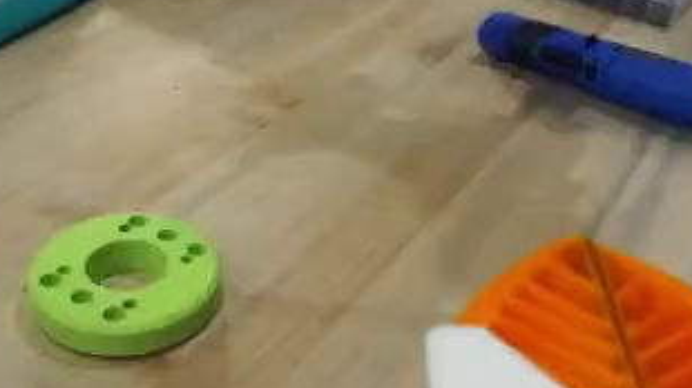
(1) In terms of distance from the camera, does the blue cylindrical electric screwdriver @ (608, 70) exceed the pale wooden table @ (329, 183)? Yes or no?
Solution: yes
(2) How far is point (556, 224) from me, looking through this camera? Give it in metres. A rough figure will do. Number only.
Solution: 0.49
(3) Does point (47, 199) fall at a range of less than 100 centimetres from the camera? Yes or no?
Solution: yes
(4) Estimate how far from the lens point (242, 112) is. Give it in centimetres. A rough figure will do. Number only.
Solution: 56
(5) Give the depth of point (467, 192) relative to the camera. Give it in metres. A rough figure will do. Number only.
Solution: 0.51
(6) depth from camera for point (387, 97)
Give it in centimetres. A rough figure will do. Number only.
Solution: 60
